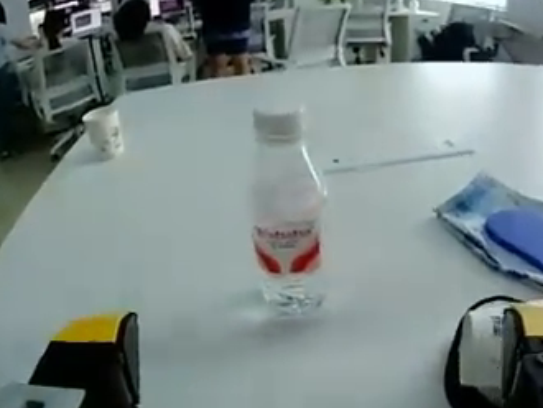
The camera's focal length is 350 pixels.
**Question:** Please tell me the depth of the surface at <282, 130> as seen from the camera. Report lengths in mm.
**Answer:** About 198 mm.

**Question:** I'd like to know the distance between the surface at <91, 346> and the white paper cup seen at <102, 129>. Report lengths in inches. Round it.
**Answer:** About 22 in.

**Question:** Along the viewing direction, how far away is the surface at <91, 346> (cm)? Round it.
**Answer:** About 9 cm.

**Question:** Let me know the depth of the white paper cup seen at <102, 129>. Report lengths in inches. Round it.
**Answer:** About 22 in.

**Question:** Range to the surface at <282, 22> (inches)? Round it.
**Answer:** About 110 in.

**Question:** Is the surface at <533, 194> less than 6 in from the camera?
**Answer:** No.

